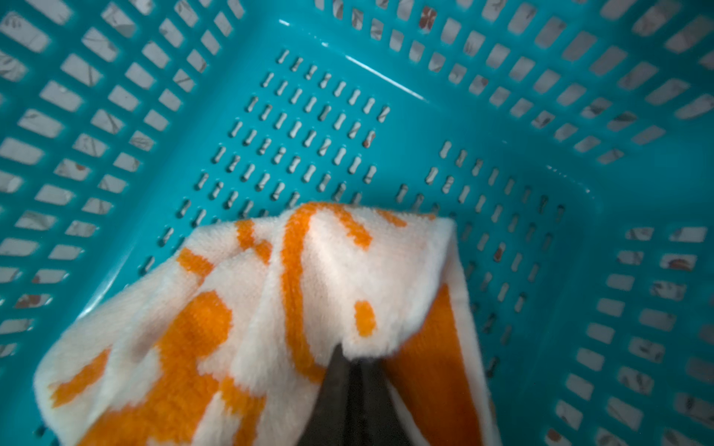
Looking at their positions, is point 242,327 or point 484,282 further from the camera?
point 484,282

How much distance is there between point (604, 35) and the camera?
80mm

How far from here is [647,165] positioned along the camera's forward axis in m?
0.102

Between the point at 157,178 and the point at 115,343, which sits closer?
the point at 115,343

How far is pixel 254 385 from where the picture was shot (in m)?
0.073

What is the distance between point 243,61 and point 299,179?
2.58 inches

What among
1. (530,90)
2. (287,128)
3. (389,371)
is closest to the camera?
(389,371)

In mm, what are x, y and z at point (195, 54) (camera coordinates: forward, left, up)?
(114, 73, 70)

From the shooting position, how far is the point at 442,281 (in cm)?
8.9

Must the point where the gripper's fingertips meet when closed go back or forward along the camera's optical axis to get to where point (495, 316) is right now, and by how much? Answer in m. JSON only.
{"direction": "forward", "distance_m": 0.024}

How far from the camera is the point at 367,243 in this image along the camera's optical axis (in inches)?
3.35

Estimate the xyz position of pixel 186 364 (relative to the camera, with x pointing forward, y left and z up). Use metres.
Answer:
(0.078, 0.053, -0.043)

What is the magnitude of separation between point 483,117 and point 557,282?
8.2 centimetres

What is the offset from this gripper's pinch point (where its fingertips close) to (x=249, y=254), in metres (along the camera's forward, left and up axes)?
(0.001, 0.041, 0.038)

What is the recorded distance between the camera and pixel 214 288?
89mm

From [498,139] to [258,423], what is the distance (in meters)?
0.147

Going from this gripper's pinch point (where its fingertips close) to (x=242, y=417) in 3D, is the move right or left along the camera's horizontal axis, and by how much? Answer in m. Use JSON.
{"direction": "left", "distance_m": 0.033}

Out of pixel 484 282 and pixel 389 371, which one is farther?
pixel 484 282

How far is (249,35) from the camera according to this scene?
5.05 inches

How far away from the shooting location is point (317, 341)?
0.271 ft

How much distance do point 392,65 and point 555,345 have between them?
14.5 centimetres

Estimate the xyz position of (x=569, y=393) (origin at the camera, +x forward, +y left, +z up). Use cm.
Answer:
(9.8, -8.5, -6.4)

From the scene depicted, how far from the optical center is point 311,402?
0.261ft

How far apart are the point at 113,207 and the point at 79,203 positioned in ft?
0.038

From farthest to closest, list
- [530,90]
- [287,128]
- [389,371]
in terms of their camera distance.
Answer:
[287,128] → [530,90] → [389,371]

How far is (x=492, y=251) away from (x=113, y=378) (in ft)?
0.514

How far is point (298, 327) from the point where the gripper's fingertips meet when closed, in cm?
2.9
